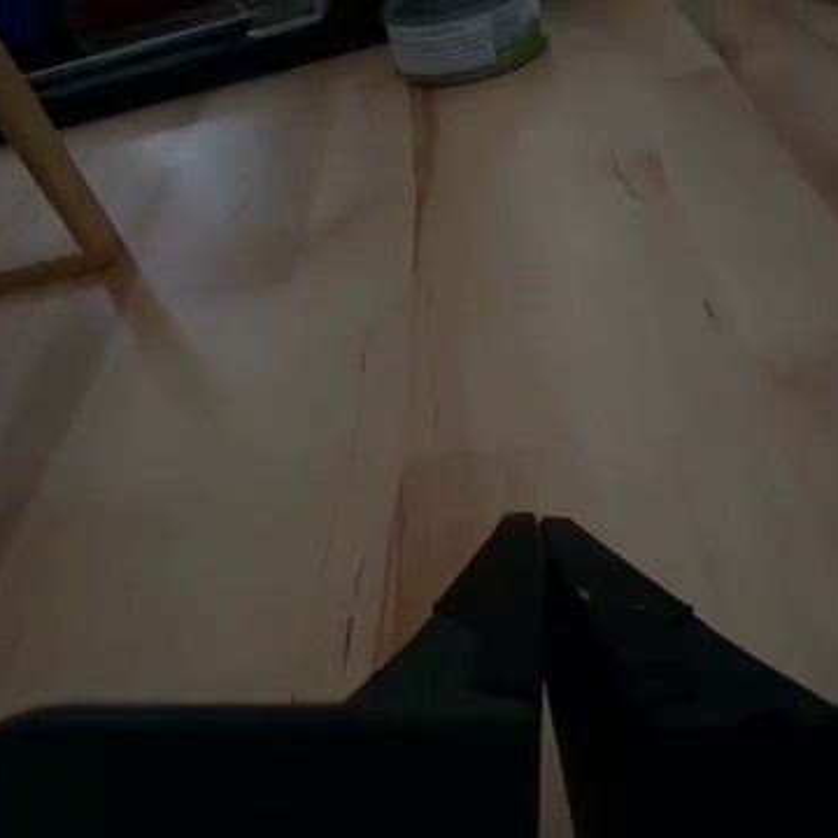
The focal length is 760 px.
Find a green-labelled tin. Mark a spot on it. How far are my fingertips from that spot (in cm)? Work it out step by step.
Where the fingertips would meet: pixel (552, 557), depth ≈ 11.0 cm
Green-labelled tin: pixel (459, 38), depth ≈ 36.2 cm
Forward = object depth − fingertip depth = 36.2 − 11.0 = 25.2 cm
Right of the fingertips ≈ -2.1 cm
Down from the fingertips ≈ -20.5 cm
Distance = √(forward² + right² + down²) = √(25.2² + (-2.1)² + (-20.5)²) = 32.6 cm
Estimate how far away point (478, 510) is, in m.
0.173
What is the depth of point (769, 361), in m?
0.186
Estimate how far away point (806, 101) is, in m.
0.283
